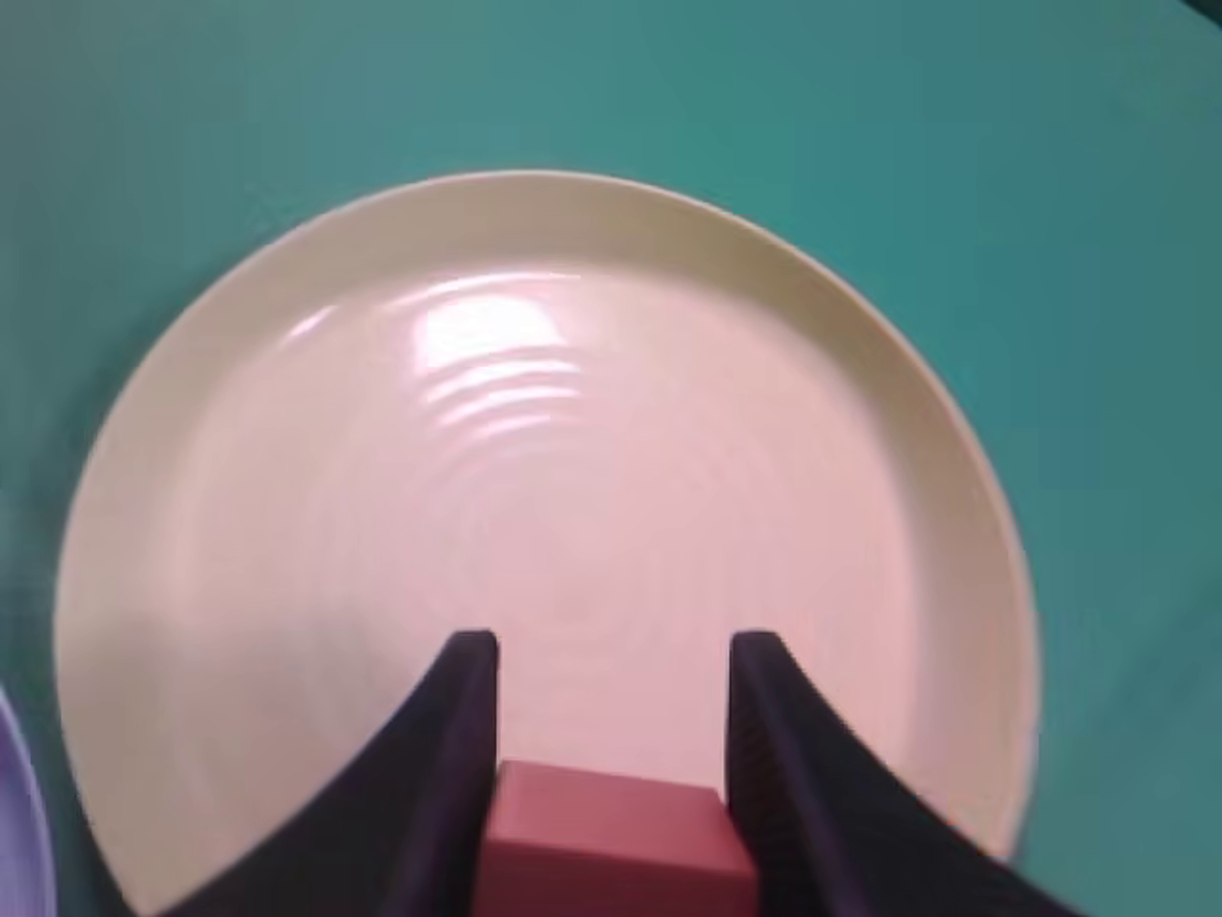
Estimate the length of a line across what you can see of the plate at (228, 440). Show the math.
Actual size ~ 19.7 cm
Opposite edges: (61, 561), (1002, 496)
Size in pixels = sqrt((1002 - 61)**2 + (561 - 496)**2) = 943 px
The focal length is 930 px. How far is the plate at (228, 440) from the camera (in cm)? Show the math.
Depth = focal length * actual size / size in pixels = 930 * 19.7 / 943 = 19.4 cm
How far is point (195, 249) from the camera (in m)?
0.25
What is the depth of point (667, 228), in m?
0.24
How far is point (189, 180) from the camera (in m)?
0.26
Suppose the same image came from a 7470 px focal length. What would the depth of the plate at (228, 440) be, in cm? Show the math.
Depth = focal length * actual size / size in pixels = 7470 * 19.7 / 943 = 156.1 cm
